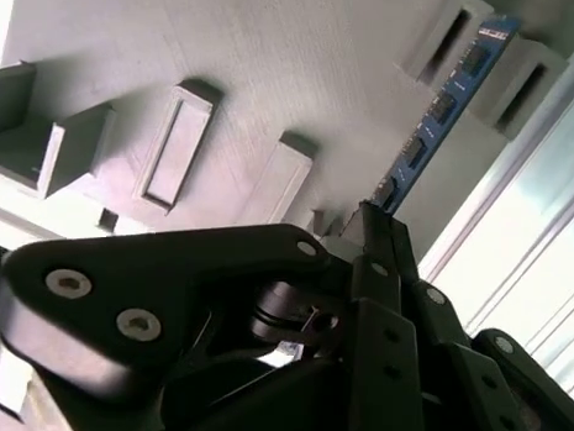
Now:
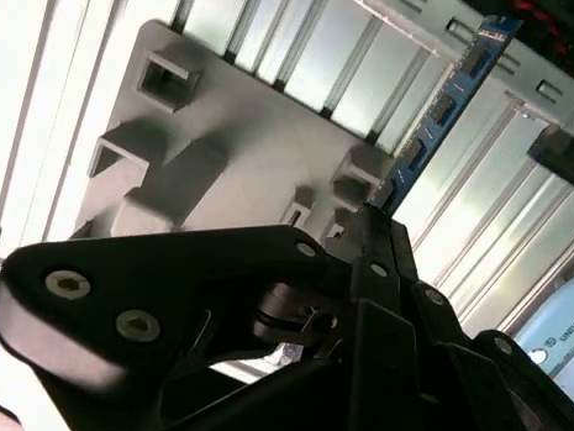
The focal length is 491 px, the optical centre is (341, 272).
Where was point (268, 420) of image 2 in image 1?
on the gripper
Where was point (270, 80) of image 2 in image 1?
out of view
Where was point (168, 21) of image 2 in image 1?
out of view
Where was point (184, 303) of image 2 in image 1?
on the gripper
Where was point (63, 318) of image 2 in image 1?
on the gripper
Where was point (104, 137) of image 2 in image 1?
out of view
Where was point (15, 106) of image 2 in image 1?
out of view
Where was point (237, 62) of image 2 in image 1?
out of view
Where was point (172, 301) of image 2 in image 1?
on the gripper
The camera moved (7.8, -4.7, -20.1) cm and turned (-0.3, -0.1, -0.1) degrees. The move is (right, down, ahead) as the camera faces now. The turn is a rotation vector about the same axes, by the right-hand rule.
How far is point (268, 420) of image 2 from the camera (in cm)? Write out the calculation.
Match in image 1: it moves with the camera, so can't triangulate
Depth by eye: about 7.3 cm
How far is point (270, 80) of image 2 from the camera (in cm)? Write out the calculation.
Match in image 1: out of view, so can't triangulate
Depth by eye: about 35.6 cm
